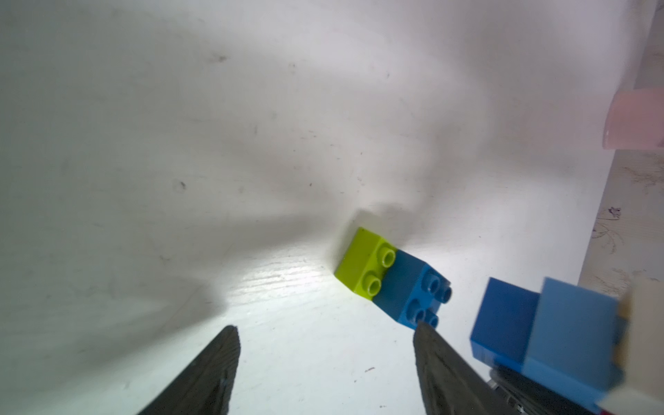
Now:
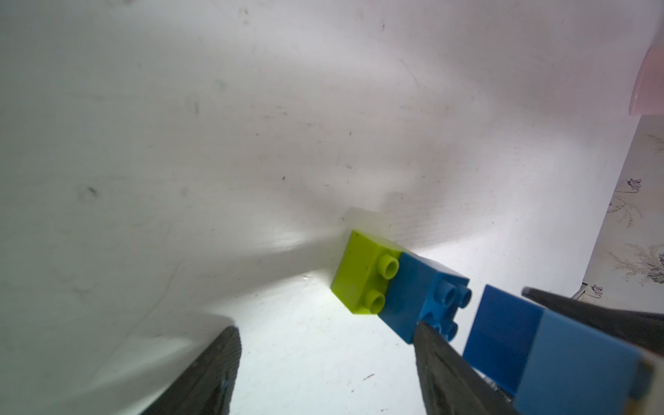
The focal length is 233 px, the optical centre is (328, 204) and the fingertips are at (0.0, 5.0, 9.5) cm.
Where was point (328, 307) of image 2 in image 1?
[338, 296]
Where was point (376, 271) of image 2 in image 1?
[376, 258]
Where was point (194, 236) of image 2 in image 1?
[243, 224]
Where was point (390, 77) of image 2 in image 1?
[392, 112]
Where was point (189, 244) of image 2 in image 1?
[239, 230]
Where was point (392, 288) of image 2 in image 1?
[388, 277]
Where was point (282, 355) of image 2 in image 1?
[299, 335]
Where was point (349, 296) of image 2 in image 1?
[351, 278]
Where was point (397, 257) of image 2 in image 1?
[394, 250]
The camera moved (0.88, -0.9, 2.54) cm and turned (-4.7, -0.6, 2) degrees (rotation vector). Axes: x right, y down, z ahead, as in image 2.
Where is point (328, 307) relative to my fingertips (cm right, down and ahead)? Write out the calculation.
Match in image 1: (338, 296)
Lens distortion: small
Without the rotation = (338, 296) rotated by (4.7, 0.6, -2) degrees = (343, 274)
Disparity in y = 274 - 307 = -33 px
Pixels from centre = 274 - 204 = 70 px
Depth = (focal length * move down - pixels from centre * move ahead) / disparity = (233 * (-0.9) - 70 * 2.54) / (-33) = (-209.7 - 177.8) / (-33) = -387.5 / (-33) = 11.7 cm
Right of the camera: about 0.0 cm
Down from the camera: about 4.9 cm
Offset = (right, down, depth) - fingertips = (0.0, 4.9, 11.7) - (0.0, 5.0, 9.5) = (0.0, -0.1, 2.2) cm
Between the fingers? no
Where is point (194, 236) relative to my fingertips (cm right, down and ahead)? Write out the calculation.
Match in image 1: (243, 224)
Lens distortion: small
Without the rotation = (243, 224) rotated by (4.7, 0.6, -2) degrees = (247, 208)
Disparity in x = 247 - 194 = 53 px
Pixels from centre = 247 - 328 = -81 px
Depth = (focal length * move right - pixels from centre * move ahead) / disparity = (233 * 0.88 - (-81) * 2.54) / 53 = (205.04 - (-205.74)) / 53 = 410.78 / 53 = 7.8 cm
Right of the camera = (x - centre x) * depth / focal length = (194 - 328) * 7.8 / 233 = -4.5 cm
Down from the camera = (y - centre y) * depth / focal length = (236 - 204) * 7.8 / 233 = 1.1 cm
Offset = (right, down, depth) - fingertips = (-4.5, 1.1, 7.8) - (0.0, 5.0, 9.5) = (-4.5, -3.9, -1.7) cm
Between the fingers? no
